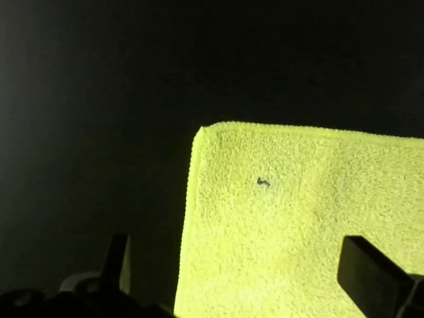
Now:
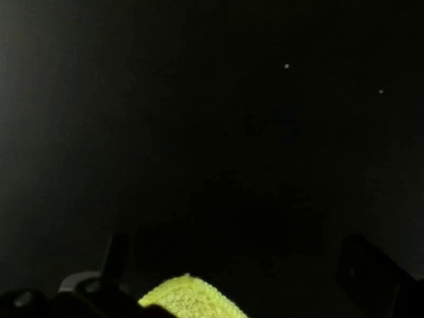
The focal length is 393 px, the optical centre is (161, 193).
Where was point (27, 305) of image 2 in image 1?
on the gripper
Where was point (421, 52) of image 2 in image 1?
out of view
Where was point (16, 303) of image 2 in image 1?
on the gripper
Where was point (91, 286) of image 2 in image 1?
on the gripper
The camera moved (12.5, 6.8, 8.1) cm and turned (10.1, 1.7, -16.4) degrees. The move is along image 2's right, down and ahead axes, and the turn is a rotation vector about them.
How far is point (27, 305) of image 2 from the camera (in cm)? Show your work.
Match in image 1: it moves with the camera, so can't triangulate
Estimated depth ≈ 10.4 cm
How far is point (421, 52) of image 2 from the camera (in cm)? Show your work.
Match in image 1: out of view, so can't triangulate
Estimated depth ≈ 15.3 cm
